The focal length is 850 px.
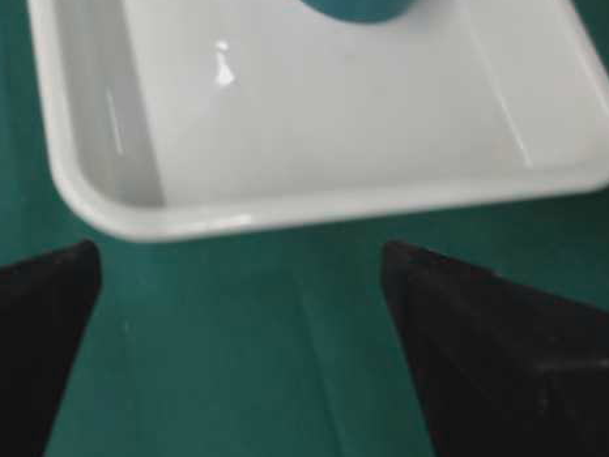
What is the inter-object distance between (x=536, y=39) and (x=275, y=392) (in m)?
0.201

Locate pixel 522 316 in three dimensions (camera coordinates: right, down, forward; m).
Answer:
(0.027, 0.011, 0.107)

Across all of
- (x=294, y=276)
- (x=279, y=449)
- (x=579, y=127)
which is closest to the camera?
(x=279, y=449)

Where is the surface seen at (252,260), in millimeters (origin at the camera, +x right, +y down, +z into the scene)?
(-20, 12, 322)

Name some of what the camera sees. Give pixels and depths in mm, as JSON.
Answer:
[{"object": "case", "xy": [366, 118], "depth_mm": 368}]

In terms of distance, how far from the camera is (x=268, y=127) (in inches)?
13.91

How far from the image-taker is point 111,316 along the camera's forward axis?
0.298 meters

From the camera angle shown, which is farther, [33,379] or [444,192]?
[444,192]

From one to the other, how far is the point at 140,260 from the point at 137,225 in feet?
0.129

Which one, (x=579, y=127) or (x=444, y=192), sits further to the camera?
(x=579, y=127)

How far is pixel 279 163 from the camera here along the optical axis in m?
0.346

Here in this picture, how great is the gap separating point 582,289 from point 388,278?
0.222m

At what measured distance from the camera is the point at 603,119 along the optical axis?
0.354m

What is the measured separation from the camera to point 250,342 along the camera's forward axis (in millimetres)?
306

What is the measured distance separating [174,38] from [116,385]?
15.7 cm

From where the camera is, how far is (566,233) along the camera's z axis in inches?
14.39

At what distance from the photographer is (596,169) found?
33.2 centimetres

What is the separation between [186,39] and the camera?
0.365 metres
